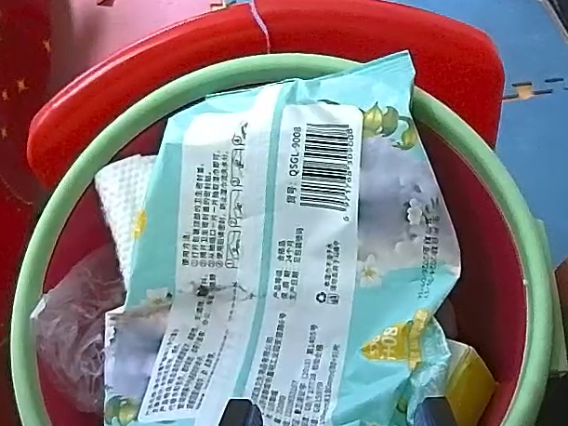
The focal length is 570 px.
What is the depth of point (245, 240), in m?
0.23
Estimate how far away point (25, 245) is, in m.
0.65
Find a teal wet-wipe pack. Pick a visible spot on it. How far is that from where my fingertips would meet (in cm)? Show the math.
Where the fingertips would meet: at (348, 421), depth ~ 12.9 cm
Teal wet-wipe pack: at (296, 249), depth ~ 22.6 cm
Forward = object depth - fingertip depth = 22.6 - 12.9 = 9.7 cm
Right of the fingertips ~ -2.0 cm
Down from the fingertips ~ -4.2 cm
Distance = sqrt(forward**2 + right**2 + down**2) = sqrt(9.7**2 + (-2.0)**2 + (-4.2)**2) = 10.8 cm
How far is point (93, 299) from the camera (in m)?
0.24
